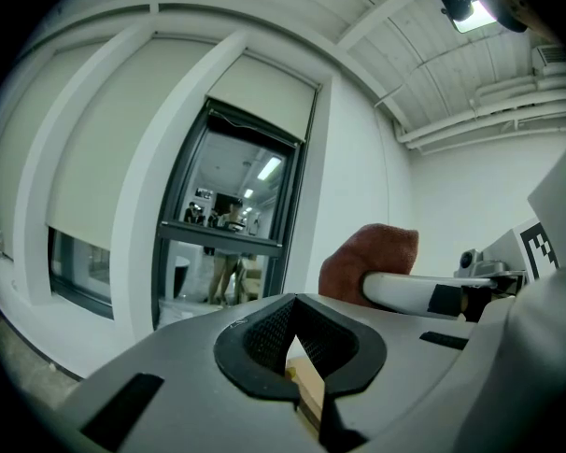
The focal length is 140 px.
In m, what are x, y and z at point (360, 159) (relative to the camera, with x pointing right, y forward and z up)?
(0.529, 0.837, 0.468)

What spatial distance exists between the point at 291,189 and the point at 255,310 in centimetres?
89.4

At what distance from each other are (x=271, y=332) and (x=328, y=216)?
68.3 cm

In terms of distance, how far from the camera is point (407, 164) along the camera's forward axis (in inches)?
49.93

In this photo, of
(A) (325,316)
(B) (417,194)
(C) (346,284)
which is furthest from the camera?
(B) (417,194)

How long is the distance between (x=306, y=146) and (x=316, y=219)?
0.594 metres

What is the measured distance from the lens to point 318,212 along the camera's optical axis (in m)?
0.678

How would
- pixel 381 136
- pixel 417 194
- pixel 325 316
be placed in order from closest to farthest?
1. pixel 325 316
2. pixel 381 136
3. pixel 417 194

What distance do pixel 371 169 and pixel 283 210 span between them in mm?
724

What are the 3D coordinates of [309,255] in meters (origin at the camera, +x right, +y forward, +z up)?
(0.128, 0.667, -0.141)

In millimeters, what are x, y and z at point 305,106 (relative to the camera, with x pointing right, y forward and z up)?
(170, 909, 965)

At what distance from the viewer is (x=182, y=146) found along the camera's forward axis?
62.3cm

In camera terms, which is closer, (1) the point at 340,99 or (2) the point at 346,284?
(2) the point at 346,284

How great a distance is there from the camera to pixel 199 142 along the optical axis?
2.514ft

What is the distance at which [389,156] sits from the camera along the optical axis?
3.460 ft

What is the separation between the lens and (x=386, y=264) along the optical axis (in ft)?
0.309

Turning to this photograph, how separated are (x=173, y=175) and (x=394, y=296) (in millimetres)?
912

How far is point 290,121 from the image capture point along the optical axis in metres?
0.846

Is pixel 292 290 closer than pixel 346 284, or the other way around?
pixel 346 284

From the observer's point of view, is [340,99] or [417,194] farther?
[417,194]

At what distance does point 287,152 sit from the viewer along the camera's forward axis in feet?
3.297

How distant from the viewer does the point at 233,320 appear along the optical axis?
2.60 inches
